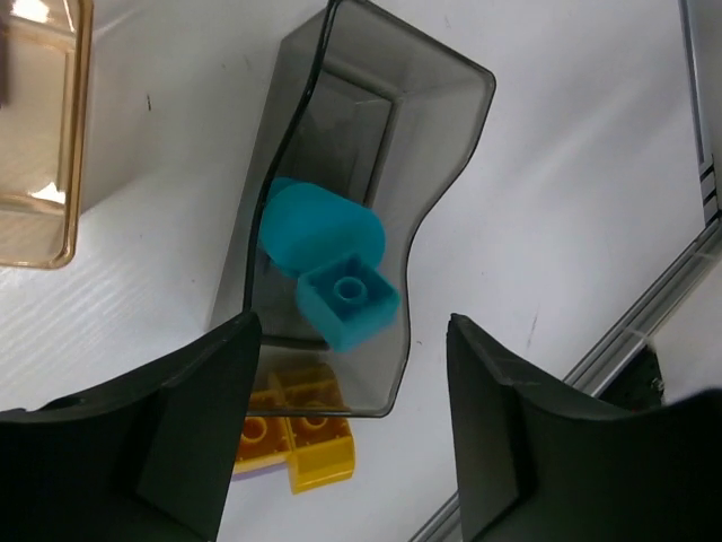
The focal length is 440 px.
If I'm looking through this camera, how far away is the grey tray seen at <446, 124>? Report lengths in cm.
Close to 20.7 centimeters.
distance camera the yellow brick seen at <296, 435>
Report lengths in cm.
That's 21.3 centimeters.
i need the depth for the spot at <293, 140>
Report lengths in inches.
The camera is 8.5 inches from the spot at <293, 140>.
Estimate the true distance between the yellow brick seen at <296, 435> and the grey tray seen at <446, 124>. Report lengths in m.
0.164 meters or so.
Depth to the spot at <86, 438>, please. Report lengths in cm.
6.2 centimeters or so.
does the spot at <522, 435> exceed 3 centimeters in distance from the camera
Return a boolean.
True
